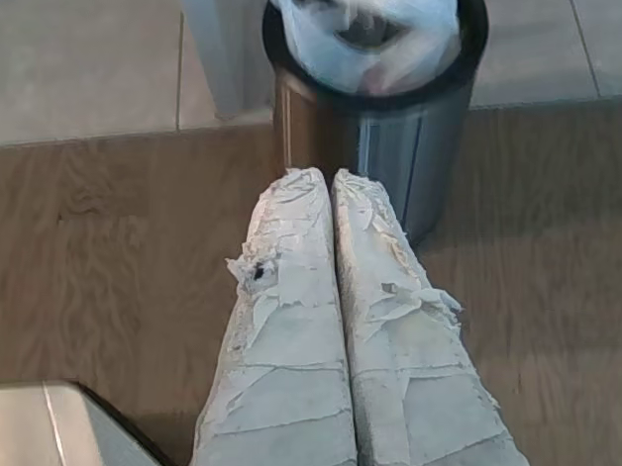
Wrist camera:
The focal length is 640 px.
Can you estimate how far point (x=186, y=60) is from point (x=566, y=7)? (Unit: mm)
610 mm

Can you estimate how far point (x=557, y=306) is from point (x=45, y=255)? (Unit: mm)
701 mm

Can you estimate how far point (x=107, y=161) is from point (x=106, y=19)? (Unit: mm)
283 mm

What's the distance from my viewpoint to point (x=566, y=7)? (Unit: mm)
Point (x=566, y=7) sits about 1033 mm away.

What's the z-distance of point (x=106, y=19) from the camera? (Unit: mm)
1062 mm, roughly.

